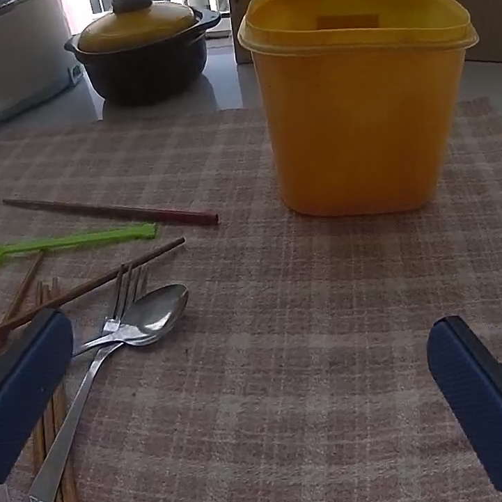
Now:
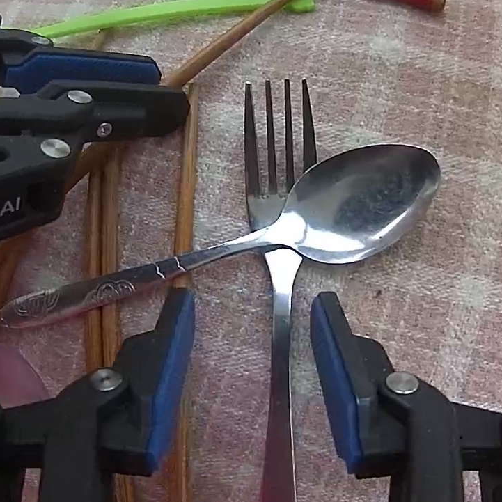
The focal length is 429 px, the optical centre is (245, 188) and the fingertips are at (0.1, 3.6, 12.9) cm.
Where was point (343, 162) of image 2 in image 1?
[153, 296]
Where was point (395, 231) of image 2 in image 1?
[167, 323]
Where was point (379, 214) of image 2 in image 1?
[162, 316]
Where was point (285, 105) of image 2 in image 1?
[135, 276]
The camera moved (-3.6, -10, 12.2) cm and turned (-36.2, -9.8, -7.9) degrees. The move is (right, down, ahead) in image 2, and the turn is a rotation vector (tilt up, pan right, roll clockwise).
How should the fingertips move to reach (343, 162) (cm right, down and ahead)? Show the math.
In image 1: (153, 296)
Lens distortion: small
Corrected for the turn = (153, 296) rotated by (36.2, 9.8, 7.9) degrees = (233, 6)
Disparity in y = 6 - 162 = -156 px
Pixels from centre = 6 - 188 = -182 px
Depth = (focal length * move down - pixels from centre * move ahead) / disparity = (429 * (-10) - (-182) * 12.2) / (-156) = (-4290 - (-2220.4)) / (-156) = -2069.6 / (-156) = 13.3 cm
Right of the camera = (x - centre x) * depth / focal length = (343 - 245) * 13.3 / 429 = 3.0 cm
Down from the camera = (y - centre y) * depth / focal length = (162 - 188) * 13.3 / 429 = -0.8 cm
From the fingertips = (right, down, depth) - fingertips = (3.0, -0.8, 13.3) - (0.1, 3.6, 12.9) = (2.9, -4.4, 0.4) cm
Between the fingers? no
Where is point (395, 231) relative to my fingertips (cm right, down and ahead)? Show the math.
In image 1: (167, 323)
Lens distortion: small
Corrected for the turn = (167, 323) rotated by (36.2, 9.8, 7.9) degrees = (245, 36)
Disparity in y = 36 - 231 = -195 px
Pixels from centre = 36 - 188 = -152 px
Depth = (focal length * move down - pixels from centre * move ahead) / disparity = (429 * (-10) - (-152) * 12.2) / (-195) = (-4290 - (-1854.4)) / (-195) = -2435.6 / (-195) = 12.5 cm
Right of the camera: about 4.6 cm
Down from the camera: about 1.3 cm
From the fingertips = (right, down, depth) - fingertips = (4.6, 1.3, 12.5) - (0.1, 3.6, 12.9) = (4.5, -2.3, -0.4) cm
Between the fingers? no
